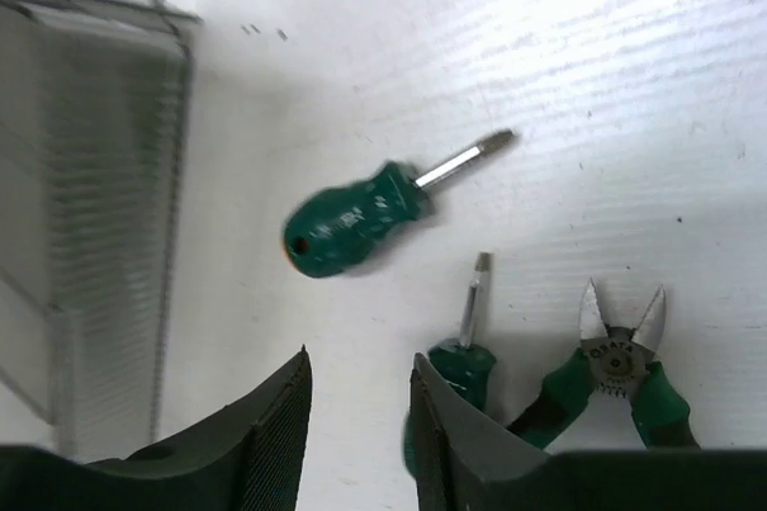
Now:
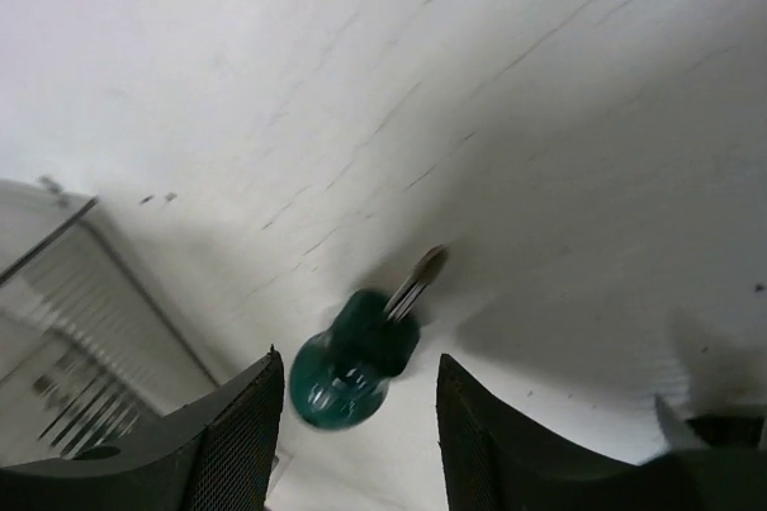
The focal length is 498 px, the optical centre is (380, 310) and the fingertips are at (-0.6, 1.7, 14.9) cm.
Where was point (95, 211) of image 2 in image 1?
[189, 28]
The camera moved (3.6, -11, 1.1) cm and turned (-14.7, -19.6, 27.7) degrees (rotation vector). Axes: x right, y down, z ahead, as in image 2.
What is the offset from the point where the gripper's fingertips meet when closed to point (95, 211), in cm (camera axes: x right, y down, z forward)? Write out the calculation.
In image 1: (189, 28)
Lens distortion: small
Without the rotation = (189, 28) rotated by (14.7, 19.6, -27.7) degrees = (205, -23)
Shift in y = -23 − 211 = -234 px
Pixels from centre = -23 − 310 = -333 px
Depth = (focal length × move down − pixels from centre × move ahead) ÷ shift = (498 × (-11) − (-333) × 1.1) ÷ (-234) = (-5478 − (-366.3)) ÷ (-234) = -5111.7 ÷ (-234) = 21.8 cm
Right of the camera = (x − centre x) × depth ÷ focal length = (95 − 380) × 21.8 ÷ 498 = -12.5 cm
Down from the camera = (y − centre y) × depth ÷ focal length = (211 − 310) × 21.8 ÷ 498 = -4.3 cm
From the fingertips = (right, down, depth) − fingertips = (-12.5, -4.3, 21.8) − (-0.6, 1.7, 14.9) = (-11.9, -6.0, 6.9) cm
If I closed now, would that point be between the fingertips? no
